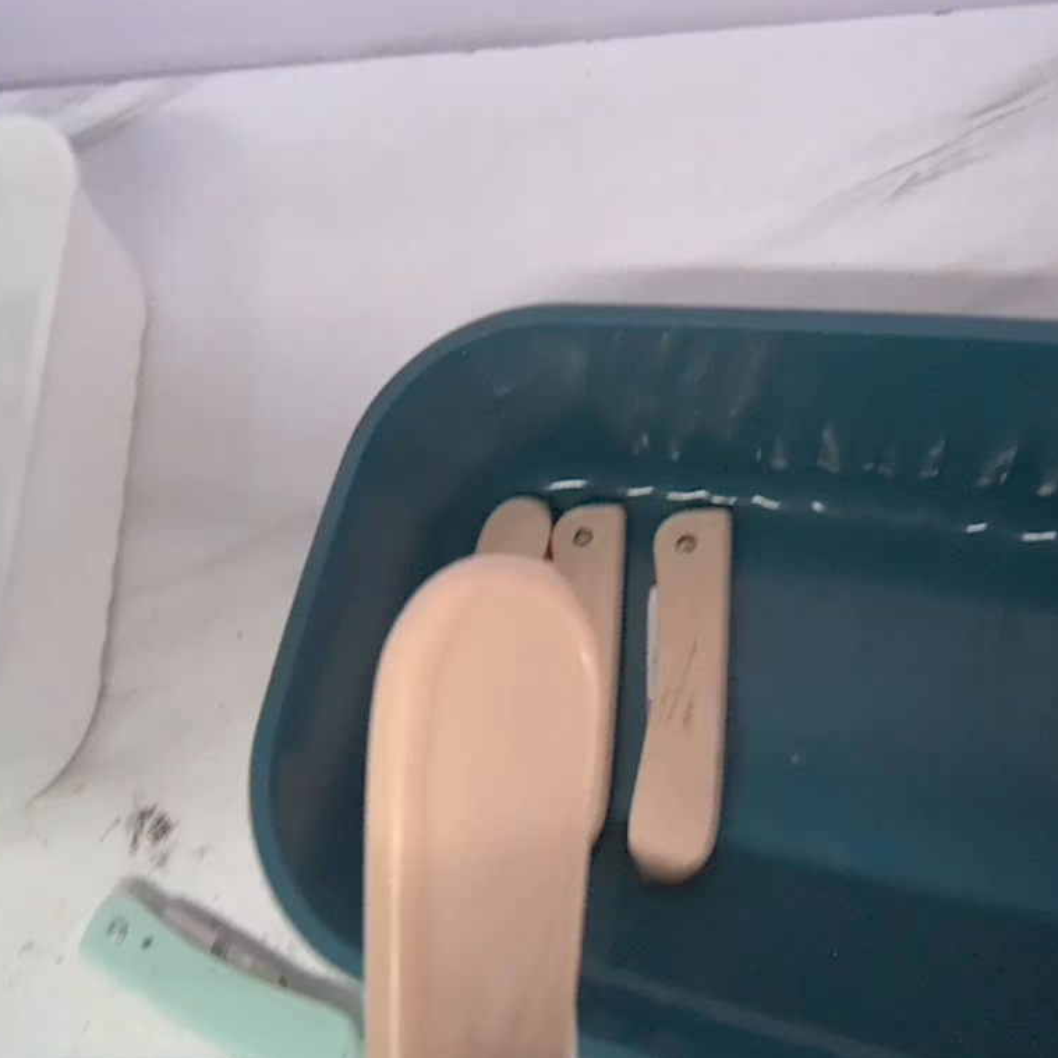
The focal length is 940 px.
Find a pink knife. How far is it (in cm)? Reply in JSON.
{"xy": [488, 779], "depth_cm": 9.2}
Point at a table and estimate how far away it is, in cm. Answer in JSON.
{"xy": [943, 188], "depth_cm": 30.1}
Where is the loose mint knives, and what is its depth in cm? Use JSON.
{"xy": [223, 983], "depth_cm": 27.2}
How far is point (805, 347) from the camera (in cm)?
23.1
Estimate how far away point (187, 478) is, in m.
0.35
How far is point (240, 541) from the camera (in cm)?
33.6
